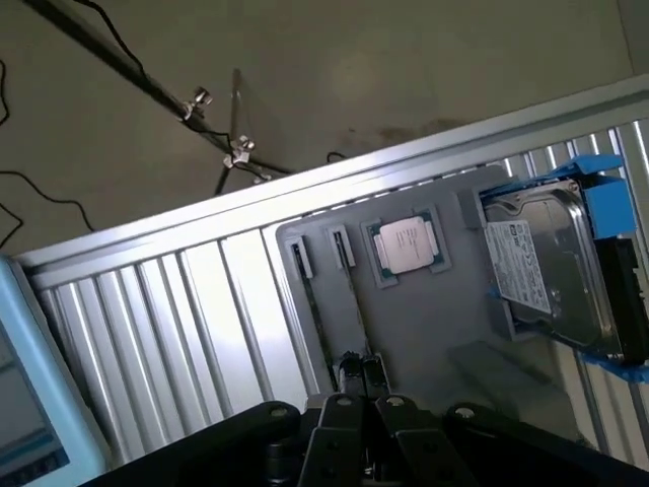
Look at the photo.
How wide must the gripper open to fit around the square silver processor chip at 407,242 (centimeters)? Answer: About 5.0 centimeters.
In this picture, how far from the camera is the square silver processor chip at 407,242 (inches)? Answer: About 13.0 inches.
